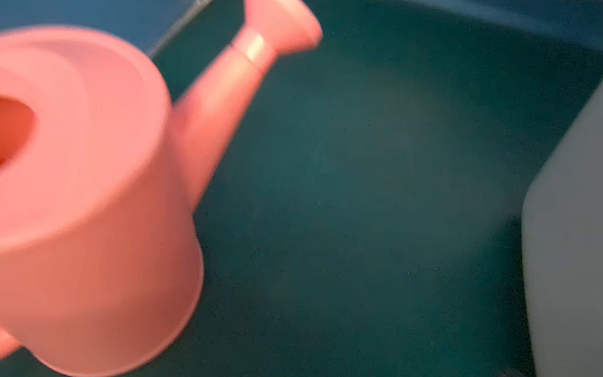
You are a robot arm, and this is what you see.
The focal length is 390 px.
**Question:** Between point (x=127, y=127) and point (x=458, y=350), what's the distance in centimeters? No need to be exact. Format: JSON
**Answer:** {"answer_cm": 19}

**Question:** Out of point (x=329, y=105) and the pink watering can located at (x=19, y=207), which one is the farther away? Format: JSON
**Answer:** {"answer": "point (x=329, y=105)"}

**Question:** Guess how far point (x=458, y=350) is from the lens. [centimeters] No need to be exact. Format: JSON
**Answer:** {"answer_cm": 21}

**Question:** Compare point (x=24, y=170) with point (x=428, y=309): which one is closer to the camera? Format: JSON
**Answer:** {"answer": "point (x=24, y=170)"}

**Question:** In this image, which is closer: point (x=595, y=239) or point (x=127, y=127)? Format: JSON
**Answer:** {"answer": "point (x=127, y=127)"}

